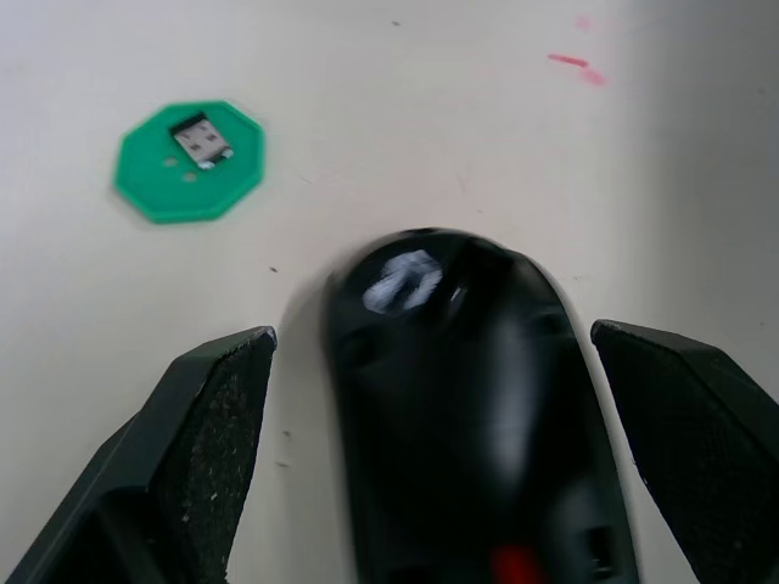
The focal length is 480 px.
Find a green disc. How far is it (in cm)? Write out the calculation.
Pixel: (190, 159)
Opposite edges: (115, 168), (263, 156)
Apparent size = sqrt((263 - 115)**2 + (168 - 156)**2) = 148 px
Real size ~ 5.0 cm
Depth = focal length * real size / apparent size = 480 * 5.0 / 148 = 16.2 cm
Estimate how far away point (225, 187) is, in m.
0.15
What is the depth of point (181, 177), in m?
0.16
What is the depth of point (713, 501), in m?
0.07
